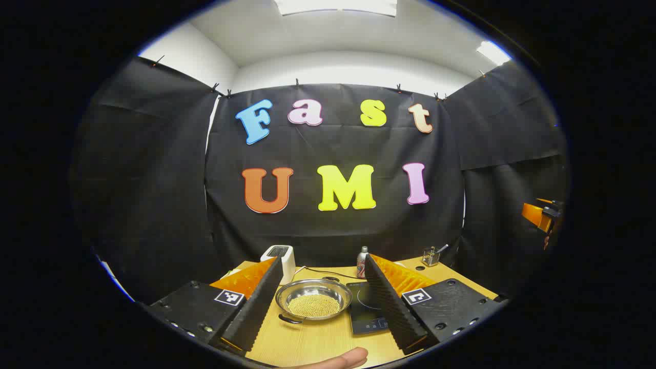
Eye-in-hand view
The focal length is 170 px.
the depth at the spot at pixel 238,170?
=> 885 millimetres
500 millimetres — is the spot at pixel 246,251 closer than that to the camera? Yes or no?
=> No
What's the as-the-crow-flies distance from the white toaster at 288,265 to the steel pot at 312,302?
=> 202 millimetres
what is distance of the steel pot at 312,302 to the camera
=> 456 millimetres
camera to the white toaster at 288,265 distance pls
=> 585 millimetres
What is the distance between the camera and the spot at pixel 347,200?
=> 903 millimetres
what depth is the spot at pixel 461,174 at
=> 862 millimetres
